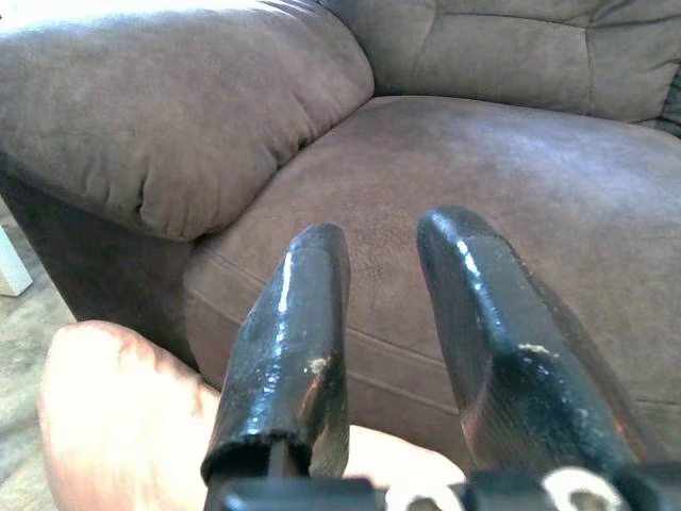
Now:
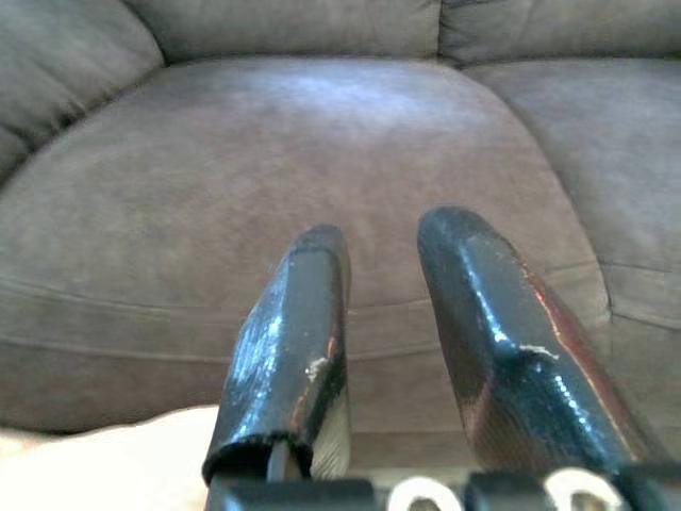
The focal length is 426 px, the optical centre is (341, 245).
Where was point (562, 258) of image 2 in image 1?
out of view
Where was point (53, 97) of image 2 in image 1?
[301, 124]
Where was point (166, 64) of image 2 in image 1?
[376, 95]
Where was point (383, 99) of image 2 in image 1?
[604, 171]
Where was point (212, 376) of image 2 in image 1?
[391, 405]
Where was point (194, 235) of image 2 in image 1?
[408, 277]
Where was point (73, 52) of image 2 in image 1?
[318, 84]
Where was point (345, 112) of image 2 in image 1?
[563, 180]
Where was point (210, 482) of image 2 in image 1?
on the gripper
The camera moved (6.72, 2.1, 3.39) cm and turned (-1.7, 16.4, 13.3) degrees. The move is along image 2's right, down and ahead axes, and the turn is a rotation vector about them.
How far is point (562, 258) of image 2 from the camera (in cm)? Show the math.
Same point in image 1: out of view, so can't triangulate
Depth ≈ 32.9 cm
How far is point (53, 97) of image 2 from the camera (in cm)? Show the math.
Same point in image 1: (301, 124)
Lens distortion: small
Without the rotation = (301, 124) rotated by (1.7, -16.4, -13.3) degrees = (139, 128)
Parallax in x = 139 - 53 = 86 px
Pixels from centre = 139 - 341 = -202 px
Depth = (focal length * move right - pixels from centre * move ahead) / parallax = (426 * 6.72 - (-202) * 3.39) / 86 = (2862.72 - (-684.78)) / 86 = 3547.5 / 86 = 41.2 cm
